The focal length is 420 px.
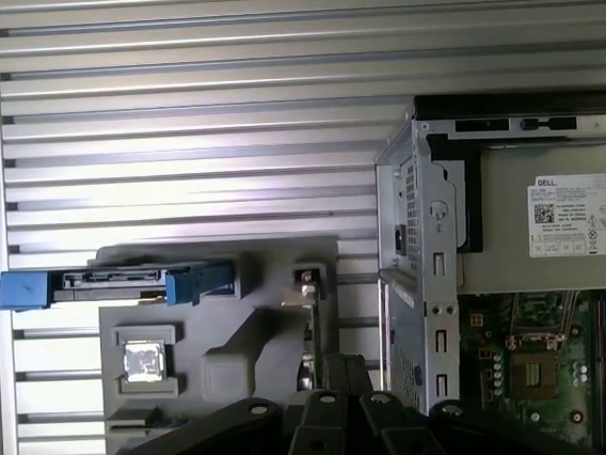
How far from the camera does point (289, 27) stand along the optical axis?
37.9cm

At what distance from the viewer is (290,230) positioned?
1.243 feet

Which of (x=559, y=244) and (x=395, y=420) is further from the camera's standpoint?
(x=559, y=244)

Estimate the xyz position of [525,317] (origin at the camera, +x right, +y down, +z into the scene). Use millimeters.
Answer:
(192, 78, 354)

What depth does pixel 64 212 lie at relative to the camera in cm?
39.3

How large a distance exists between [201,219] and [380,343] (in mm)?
195

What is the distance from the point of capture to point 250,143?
1.252ft

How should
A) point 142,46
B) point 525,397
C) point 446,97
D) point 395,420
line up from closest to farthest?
point 395,420, point 446,97, point 525,397, point 142,46

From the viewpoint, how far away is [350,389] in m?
0.129

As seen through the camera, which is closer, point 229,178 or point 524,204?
point 524,204

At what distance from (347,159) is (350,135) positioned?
22 millimetres

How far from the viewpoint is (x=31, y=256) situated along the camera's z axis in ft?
1.292

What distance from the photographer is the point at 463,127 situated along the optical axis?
20.9cm

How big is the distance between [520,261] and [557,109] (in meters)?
0.078

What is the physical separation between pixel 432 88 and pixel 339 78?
0.082 metres

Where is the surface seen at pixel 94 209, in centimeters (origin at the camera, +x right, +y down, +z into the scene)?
(-19.1, -1.6, 39.0)

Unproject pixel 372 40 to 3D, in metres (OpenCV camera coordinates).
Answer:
(0.062, -0.166, 0.374)

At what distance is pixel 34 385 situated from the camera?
39.3cm

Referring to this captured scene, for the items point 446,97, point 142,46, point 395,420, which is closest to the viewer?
point 395,420

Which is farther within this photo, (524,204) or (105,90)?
(105,90)

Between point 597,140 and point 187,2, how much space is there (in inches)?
13.66

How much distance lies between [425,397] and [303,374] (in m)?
0.119

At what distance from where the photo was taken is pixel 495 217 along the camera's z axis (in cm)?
21.7
